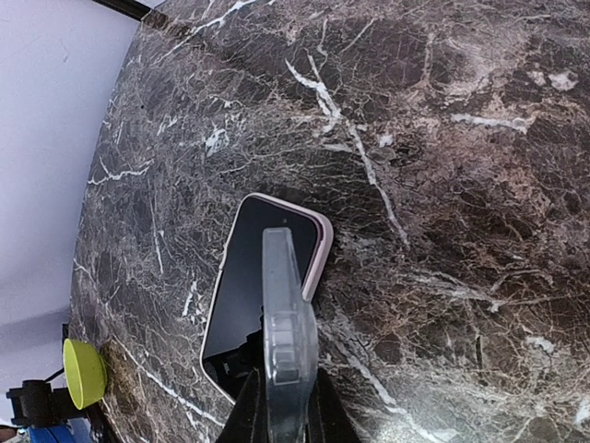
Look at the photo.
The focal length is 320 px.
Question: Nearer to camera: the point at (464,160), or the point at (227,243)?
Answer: the point at (464,160)

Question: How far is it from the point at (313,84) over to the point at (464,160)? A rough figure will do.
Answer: 0.12 metres

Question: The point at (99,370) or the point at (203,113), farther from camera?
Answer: the point at (99,370)

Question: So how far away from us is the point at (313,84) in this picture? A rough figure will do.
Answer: 0.21 metres

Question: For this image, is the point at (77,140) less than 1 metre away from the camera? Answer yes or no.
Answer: yes

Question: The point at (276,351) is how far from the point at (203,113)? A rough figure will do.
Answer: 0.27 metres

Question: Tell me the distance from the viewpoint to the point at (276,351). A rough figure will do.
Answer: 0.07 metres

